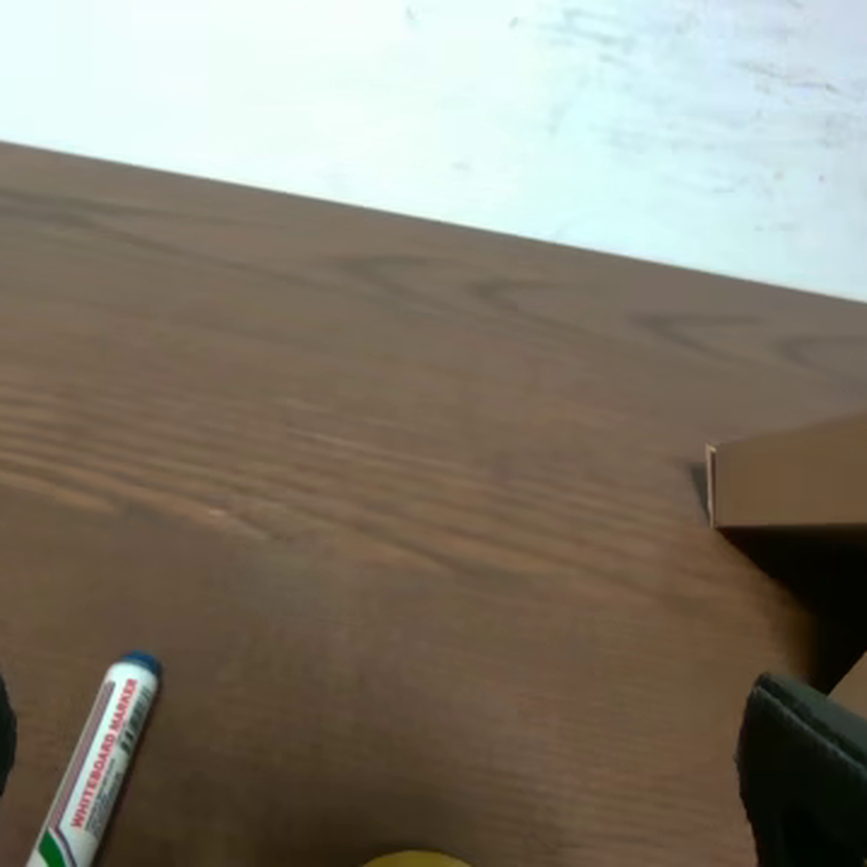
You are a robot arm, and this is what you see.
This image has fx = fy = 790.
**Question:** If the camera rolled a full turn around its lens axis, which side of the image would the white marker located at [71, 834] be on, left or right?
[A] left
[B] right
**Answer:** A

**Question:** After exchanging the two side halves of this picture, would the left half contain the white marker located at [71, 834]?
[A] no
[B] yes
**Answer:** A

